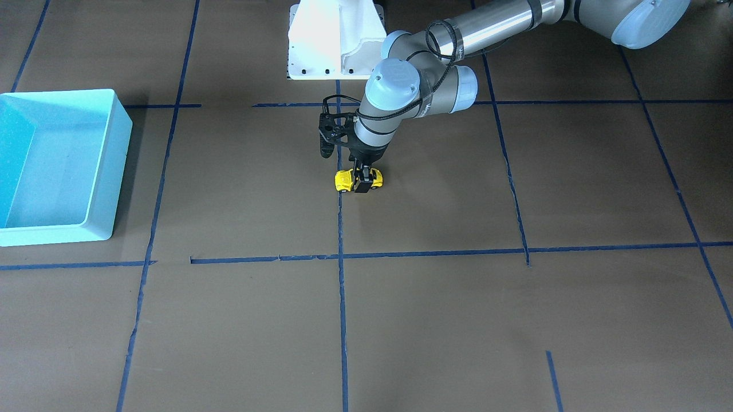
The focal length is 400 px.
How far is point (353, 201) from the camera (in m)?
0.886
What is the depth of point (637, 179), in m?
0.939
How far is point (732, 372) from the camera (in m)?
0.770
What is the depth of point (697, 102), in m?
1.061
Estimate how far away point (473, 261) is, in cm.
84.4
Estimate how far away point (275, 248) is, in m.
0.838
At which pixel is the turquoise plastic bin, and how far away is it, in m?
(64, 155), 0.896 m
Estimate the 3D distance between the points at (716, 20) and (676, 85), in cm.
33.8
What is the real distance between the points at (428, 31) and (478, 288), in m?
0.513
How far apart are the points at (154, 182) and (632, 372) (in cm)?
106.2
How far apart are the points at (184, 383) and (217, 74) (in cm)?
72.9
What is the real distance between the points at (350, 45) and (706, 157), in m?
0.933
